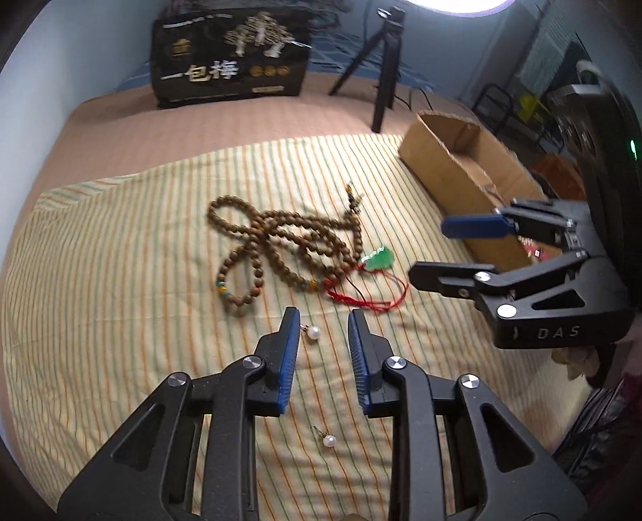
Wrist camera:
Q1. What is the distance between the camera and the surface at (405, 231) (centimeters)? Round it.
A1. 22

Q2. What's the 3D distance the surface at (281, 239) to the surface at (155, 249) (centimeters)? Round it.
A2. 10

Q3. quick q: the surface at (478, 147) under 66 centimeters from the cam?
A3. Yep

